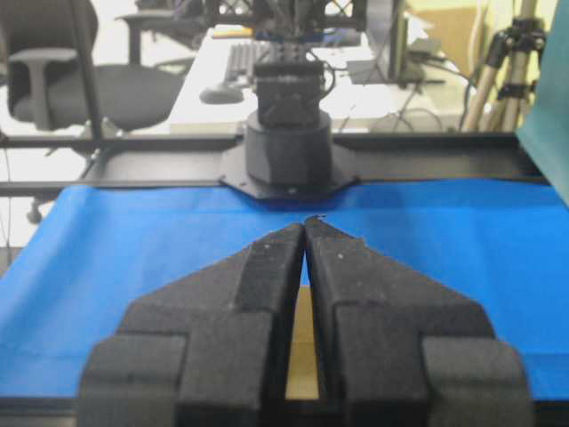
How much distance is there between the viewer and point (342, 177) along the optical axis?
758 mm

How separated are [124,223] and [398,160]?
0.401m

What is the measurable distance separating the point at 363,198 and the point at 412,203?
0.059m

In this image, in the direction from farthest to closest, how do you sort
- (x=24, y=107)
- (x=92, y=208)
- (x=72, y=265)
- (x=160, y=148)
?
1. (x=24, y=107)
2. (x=160, y=148)
3. (x=92, y=208)
4. (x=72, y=265)

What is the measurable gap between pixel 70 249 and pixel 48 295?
8.2 cm

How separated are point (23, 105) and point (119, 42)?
55.4cm

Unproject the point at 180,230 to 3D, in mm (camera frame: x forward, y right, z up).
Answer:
(678, -118, -11)

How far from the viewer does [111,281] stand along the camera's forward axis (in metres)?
0.595

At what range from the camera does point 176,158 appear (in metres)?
0.873

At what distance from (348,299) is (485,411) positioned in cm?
2.9

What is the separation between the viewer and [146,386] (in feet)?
0.262

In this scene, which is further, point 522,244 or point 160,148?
point 160,148

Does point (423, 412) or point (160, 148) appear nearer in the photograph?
point (423, 412)

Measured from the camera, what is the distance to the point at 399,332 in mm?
85

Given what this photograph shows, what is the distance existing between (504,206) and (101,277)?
0.471 meters

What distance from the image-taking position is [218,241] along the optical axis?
65.6cm

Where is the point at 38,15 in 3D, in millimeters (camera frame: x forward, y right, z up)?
(1817, -762, 648)

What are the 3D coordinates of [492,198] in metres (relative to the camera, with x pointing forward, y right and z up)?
(0.711, 0.261, 0.028)

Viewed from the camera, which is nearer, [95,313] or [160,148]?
[95,313]

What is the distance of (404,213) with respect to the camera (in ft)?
2.255

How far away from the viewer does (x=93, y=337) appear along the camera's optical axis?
525 mm

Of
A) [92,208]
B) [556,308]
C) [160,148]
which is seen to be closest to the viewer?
[556,308]

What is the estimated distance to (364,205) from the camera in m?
0.703
